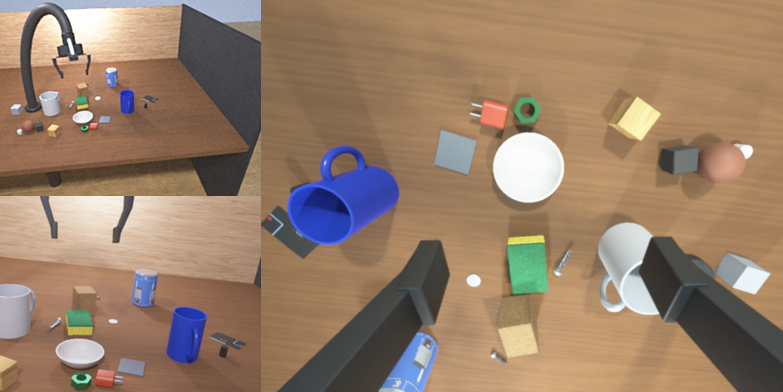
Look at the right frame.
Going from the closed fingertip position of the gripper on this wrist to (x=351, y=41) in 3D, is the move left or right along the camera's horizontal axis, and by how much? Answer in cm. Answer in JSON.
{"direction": "left", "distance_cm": 23.9}

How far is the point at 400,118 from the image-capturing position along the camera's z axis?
13.92 inches

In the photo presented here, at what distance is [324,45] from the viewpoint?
1.069 ft

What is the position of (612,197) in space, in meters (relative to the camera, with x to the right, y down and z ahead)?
(0.142, 0.002, 0.385)

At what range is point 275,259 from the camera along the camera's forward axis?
1.409 ft

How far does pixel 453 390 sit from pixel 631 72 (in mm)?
685

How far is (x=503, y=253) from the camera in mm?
419

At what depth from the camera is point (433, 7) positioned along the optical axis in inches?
12.24

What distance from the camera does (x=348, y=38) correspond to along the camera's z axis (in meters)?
0.32

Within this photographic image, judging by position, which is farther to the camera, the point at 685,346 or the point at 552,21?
the point at 685,346

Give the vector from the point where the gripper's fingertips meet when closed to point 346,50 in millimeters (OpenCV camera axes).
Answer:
(-248, -225, 204)

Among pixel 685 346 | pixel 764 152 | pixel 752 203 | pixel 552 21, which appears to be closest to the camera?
pixel 552 21

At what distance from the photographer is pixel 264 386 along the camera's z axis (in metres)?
0.53

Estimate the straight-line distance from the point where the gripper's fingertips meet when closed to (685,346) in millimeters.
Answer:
536

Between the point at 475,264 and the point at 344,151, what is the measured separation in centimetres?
25.5

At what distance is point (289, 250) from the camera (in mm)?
424

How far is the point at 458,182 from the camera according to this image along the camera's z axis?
1.252 feet

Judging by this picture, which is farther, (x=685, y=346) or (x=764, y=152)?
(x=685, y=346)

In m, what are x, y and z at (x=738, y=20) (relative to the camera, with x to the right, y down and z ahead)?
(0.276, -0.224, 0.311)

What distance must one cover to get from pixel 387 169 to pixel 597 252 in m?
0.36

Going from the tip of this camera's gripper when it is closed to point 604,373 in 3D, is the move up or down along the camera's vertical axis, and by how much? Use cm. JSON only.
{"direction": "down", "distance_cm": 33.5}

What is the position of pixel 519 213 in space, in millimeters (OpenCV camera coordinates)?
(-5, 28, 396)

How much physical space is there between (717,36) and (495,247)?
43.1 cm

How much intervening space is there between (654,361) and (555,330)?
0.22m

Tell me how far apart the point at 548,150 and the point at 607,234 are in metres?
0.17

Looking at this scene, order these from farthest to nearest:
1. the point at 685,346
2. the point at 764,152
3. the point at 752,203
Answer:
the point at 685,346 → the point at 752,203 → the point at 764,152
